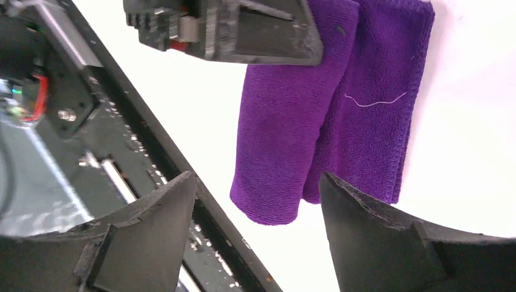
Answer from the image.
Is the purple cloth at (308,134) less than 0.03 m from the gripper's fingertips? Return JSON.
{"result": false}

